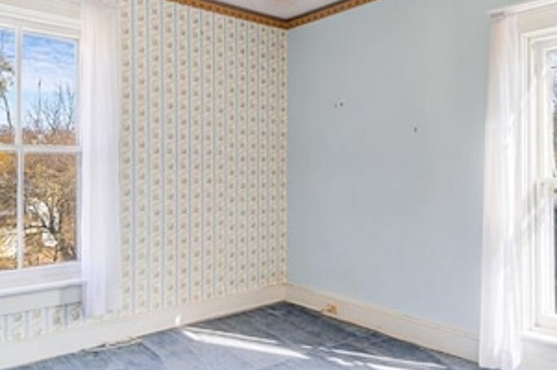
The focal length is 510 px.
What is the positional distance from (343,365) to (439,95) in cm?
188

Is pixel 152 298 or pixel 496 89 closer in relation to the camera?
pixel 496 89

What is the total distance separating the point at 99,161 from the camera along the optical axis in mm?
3412

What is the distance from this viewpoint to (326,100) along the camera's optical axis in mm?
4341

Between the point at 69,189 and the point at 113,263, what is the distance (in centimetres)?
60

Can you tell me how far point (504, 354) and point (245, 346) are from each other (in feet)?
5.35

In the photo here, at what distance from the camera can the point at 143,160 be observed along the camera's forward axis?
374cm

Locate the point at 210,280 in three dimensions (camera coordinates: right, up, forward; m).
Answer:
(-0.56, -0.77, 4.20)

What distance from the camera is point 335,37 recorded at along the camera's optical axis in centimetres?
422

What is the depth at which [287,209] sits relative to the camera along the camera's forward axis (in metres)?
4.75

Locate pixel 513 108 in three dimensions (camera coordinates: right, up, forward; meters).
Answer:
(1.38, 0.46, 3.05)

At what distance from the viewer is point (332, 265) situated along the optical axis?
4.33m

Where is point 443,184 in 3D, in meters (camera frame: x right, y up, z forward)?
(1.10, 0.01, 3.49)

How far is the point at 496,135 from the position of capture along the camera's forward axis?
310 cm

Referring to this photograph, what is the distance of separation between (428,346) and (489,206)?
108cm

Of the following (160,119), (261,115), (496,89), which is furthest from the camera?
(261,115)

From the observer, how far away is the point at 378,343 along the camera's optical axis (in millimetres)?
3670

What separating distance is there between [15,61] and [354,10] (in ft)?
8.25

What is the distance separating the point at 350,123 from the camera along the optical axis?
4.14 m

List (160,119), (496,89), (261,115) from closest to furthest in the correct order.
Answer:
1. (496,89)
2. (160,119)
3. (261,115)

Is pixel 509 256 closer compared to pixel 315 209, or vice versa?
pixel 509 256

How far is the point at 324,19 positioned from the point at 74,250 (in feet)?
8.88
